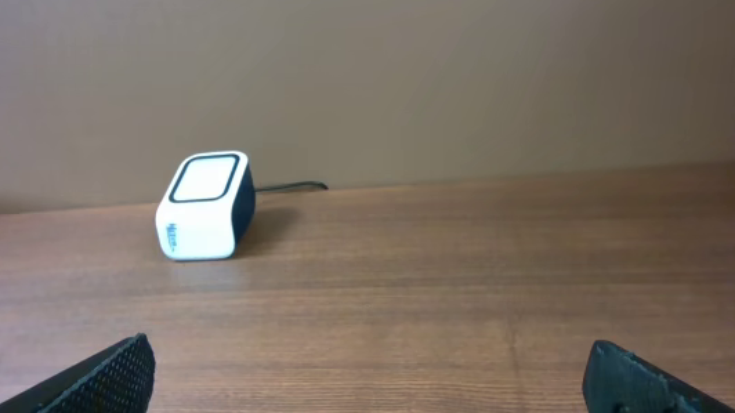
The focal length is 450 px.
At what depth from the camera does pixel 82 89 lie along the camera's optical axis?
1.994ft

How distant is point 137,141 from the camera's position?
639mm

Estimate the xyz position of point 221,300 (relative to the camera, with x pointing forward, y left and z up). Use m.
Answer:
(0.436, 0.141, -0.091)

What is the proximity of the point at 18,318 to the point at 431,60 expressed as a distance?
533 mm

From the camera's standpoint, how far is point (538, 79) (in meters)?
0.56

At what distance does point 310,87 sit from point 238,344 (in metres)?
0.34

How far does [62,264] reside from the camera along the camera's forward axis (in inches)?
21.09

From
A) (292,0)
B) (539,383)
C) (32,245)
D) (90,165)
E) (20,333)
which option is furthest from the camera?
(90,165)

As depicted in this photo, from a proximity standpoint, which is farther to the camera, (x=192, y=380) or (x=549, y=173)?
(x=549, y=173)

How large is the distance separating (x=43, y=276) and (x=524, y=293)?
20.64 inches

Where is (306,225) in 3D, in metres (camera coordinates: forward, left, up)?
(0.558, 0.076, -0.024)

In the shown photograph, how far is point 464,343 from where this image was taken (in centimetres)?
35.2

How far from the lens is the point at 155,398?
335mm

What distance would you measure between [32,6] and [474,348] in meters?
0.66

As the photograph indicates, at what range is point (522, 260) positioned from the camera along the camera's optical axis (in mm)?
443

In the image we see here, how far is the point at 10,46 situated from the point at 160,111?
0.682 feet

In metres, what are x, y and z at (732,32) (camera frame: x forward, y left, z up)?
(0.521, -0.435, 0.207)

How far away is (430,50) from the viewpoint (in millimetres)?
555

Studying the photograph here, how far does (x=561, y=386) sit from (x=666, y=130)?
1.441ft

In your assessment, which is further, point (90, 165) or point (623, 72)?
point (90, 165)

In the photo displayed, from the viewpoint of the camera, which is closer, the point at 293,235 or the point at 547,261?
the point at 547,261

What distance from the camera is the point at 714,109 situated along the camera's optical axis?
56.4cm

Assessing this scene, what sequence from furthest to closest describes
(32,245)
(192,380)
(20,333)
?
1. (32,245)
2. (20,333)
3. (192,380)
